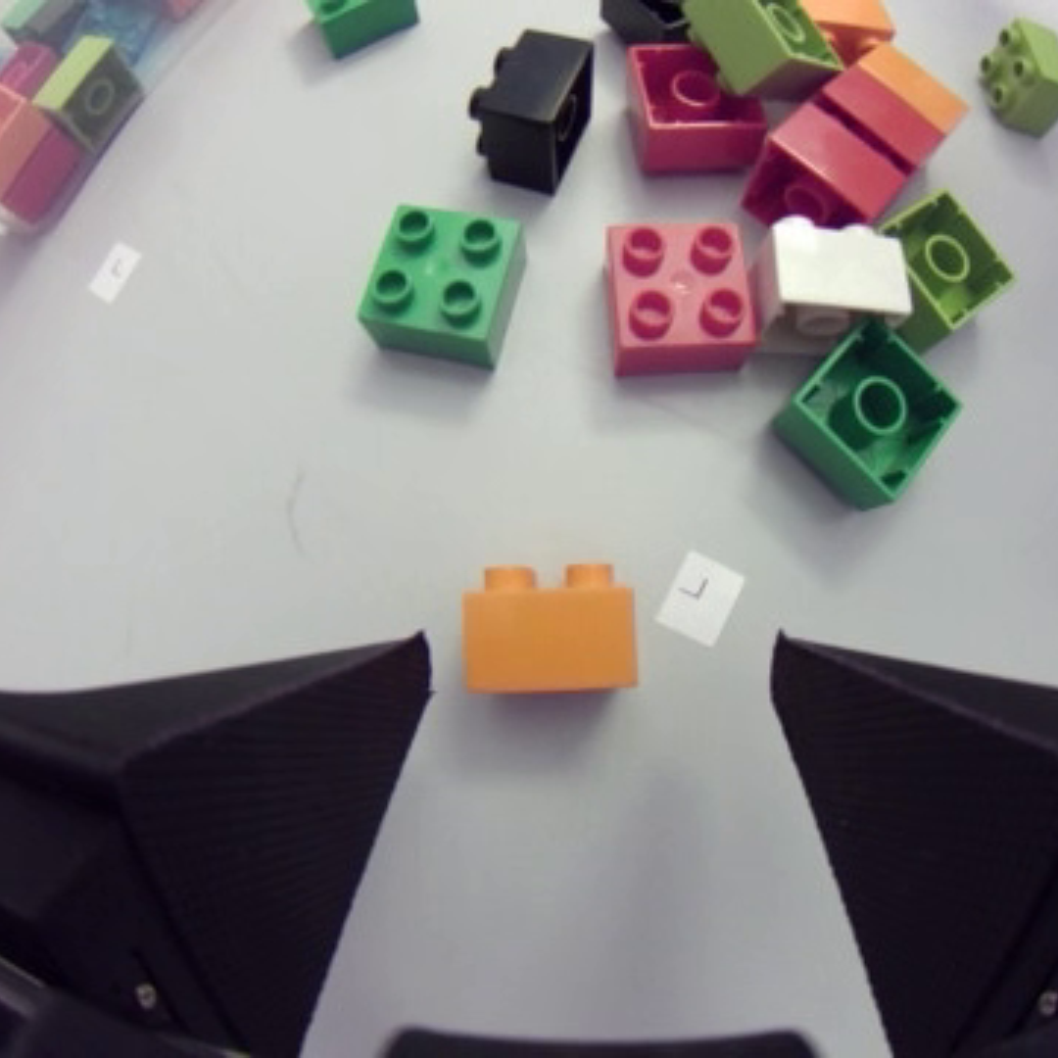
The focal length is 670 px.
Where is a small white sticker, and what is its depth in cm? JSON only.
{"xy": [700, 601], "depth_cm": 15.2}
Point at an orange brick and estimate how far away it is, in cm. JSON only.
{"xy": [545, 633], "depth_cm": 11.8}
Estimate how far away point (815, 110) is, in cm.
14.1
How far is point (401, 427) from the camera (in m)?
0.16
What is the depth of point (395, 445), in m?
0.16
